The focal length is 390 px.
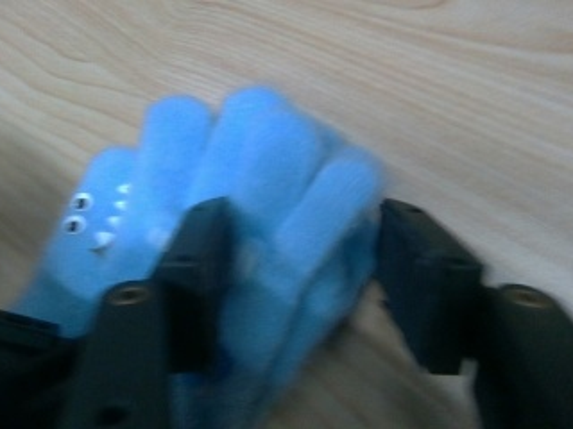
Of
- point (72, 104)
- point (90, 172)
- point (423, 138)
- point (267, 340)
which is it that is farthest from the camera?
point (72, 104)

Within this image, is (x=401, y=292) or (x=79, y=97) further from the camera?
(x=79, y=97)

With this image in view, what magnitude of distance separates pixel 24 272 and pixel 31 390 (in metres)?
0.077

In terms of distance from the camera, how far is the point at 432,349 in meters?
0.075

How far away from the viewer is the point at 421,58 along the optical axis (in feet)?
0.451

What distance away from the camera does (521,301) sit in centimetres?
6.9

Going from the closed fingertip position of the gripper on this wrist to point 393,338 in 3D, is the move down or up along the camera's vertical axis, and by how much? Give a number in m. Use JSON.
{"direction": "down", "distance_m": 0.024}

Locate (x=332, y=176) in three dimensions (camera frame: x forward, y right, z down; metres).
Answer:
(0.085, 0.010, -0.008)

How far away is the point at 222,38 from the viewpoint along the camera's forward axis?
151mm

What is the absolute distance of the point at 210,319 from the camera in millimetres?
70

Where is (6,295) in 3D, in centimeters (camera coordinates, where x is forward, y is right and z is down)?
(11.8, -9.0, 2.6)

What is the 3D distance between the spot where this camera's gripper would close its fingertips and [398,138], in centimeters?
4.9

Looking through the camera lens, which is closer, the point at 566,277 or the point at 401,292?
the point at 401,292

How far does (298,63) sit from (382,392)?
0.111m

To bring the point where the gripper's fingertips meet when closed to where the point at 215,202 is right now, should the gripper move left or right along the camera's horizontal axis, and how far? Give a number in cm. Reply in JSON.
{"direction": "left", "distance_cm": 1.8}

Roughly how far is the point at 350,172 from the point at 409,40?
0.082m

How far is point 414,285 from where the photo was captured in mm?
76

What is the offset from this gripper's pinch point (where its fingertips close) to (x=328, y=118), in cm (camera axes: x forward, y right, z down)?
(1.9, 1.2, -4.1)

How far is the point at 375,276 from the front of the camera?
0.311 ft

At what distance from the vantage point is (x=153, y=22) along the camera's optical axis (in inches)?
6.24

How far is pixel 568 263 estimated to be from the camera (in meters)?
0.106

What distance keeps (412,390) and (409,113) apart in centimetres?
8.4

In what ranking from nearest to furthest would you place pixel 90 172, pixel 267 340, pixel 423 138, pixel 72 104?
1. pixel 267 340
2. pixel 90 172
3. pixel 423 138
4. pixel 72 104

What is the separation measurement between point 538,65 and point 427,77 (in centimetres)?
3.5

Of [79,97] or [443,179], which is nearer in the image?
[443,179]

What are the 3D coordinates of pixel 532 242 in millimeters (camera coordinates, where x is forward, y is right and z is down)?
(109, 67, 8)

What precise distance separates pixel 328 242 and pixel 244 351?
0.028m
